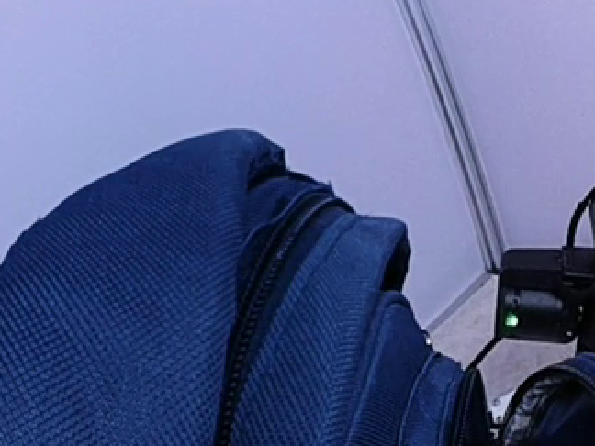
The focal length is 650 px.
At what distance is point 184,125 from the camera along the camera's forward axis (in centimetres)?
73.2

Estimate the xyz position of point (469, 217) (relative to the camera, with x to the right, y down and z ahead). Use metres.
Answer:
(0.287, -0.012, 1.064)

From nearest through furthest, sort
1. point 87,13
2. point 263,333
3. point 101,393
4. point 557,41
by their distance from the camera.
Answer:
point 101,393 < point 263,333 < point 87,13 < point 557,41

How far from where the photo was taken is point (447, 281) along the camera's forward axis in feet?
3.364

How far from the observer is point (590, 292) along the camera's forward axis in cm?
43.8

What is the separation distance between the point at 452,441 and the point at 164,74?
618 mm

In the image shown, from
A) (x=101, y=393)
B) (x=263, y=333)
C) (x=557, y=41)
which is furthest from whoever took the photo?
(x=557, y=41)

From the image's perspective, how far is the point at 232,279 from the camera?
0.099 meters

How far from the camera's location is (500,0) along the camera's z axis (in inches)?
34.20

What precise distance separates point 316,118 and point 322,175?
0.076m

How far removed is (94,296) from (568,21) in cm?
86.8

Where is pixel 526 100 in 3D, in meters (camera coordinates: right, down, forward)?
(0.341, -0.186, 0.920)

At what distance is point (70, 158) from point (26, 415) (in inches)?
24.06

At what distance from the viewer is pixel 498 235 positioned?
3.554 ft

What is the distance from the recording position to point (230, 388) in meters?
0.096

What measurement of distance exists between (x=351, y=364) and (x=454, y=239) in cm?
97.0

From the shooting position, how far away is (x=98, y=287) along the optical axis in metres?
0.090

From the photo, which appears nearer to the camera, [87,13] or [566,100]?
[87,13]

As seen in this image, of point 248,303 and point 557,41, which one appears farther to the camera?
point 557,41

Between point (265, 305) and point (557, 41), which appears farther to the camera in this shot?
point (557, 41)

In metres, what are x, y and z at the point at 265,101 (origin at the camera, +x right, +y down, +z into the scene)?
(-0.039, -0.152, 0.802)

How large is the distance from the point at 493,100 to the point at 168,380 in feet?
3.157

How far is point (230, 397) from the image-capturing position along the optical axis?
9.5cm
